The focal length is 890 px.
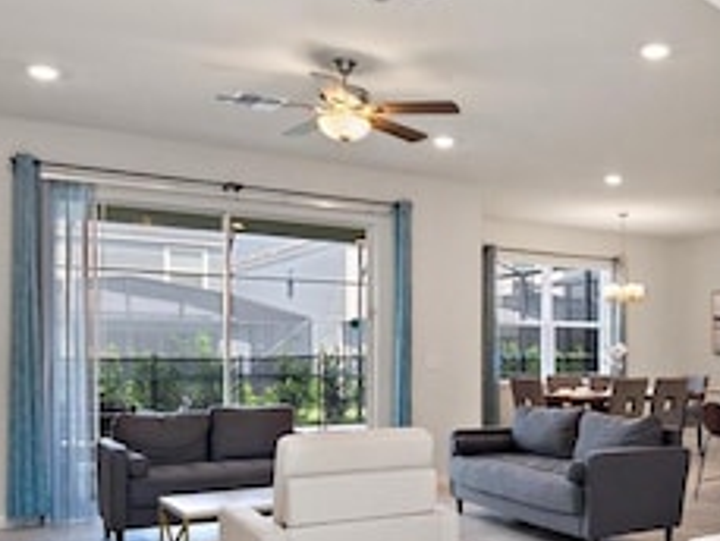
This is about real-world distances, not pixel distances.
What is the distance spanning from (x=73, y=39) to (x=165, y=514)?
2.61 metres

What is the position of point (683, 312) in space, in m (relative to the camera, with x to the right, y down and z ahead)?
(4.41, 0.56, 11.50)

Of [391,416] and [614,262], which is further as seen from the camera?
[614,262]

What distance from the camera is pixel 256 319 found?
8.13m

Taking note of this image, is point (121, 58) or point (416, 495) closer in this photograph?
point (416, 495)

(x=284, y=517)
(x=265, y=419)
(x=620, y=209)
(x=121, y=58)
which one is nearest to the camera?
(x=284, y=517)

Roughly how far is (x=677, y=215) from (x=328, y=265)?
13.5 ft

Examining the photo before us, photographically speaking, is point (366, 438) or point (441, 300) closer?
point (366, 438)

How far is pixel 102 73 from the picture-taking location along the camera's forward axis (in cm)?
610

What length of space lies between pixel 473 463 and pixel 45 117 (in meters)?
3.94

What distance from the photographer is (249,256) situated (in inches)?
321

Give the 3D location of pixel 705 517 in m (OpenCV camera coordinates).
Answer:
(2.58, 1.86, 6.16)

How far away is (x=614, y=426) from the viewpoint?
17.8ft

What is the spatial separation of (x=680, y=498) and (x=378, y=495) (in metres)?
2.64

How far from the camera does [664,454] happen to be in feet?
17.2

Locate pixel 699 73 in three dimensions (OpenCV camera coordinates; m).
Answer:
(2.05, -1.20, 5.16)

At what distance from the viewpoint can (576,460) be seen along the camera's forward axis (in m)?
5.39

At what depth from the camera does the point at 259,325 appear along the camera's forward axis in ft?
26.8

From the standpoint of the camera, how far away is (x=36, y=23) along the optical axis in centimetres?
532

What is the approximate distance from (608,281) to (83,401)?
266 inches

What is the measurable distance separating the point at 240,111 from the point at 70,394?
7.91 feet

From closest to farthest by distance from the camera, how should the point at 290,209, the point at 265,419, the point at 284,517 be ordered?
the point at 284,517
the point at 265,419
the point at 290,209

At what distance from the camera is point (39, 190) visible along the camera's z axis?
7311mm
